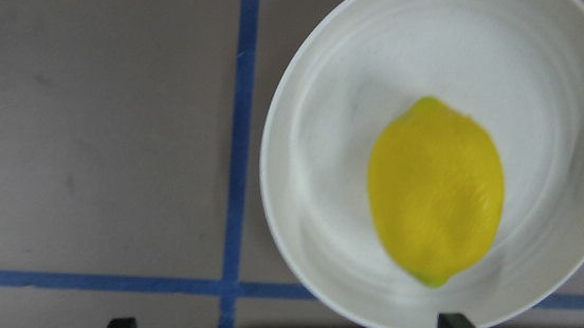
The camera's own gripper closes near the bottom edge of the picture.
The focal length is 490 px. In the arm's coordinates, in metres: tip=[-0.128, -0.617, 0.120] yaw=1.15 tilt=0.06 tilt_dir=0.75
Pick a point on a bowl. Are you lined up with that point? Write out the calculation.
Bowl: at (481, 33)
Going straight down, the gripper lands at: (255, 220)
Error right in the image ≈ 0.122 m
Error up in the image ≈ 0.102 m
Image right, in the arm's axes = (cos(yaw), sin(yaw)) = (cos(1.15), sin(1.15)) = (0.408, 0.913)
Image up, in the arm's axes = (-sin(yaw), cos(yaw)) = (-0.913, 0.408)
Move = error right * image right + error up * image up = 0.122 * (0.408, 0.913) + 0.102 * (-0.913, 0.408) = (-0.043, 0.153) m
Target = tip + move = (-0.128, -0.617) + (-0.043, 0.153) = (-0.171, -0.464) m
Length of the move = sqrt((-0.043)^2 + 0.153^2) = 0.159 m
Lined up (within 0.02 m)? 0.159 >= 0.02, so no
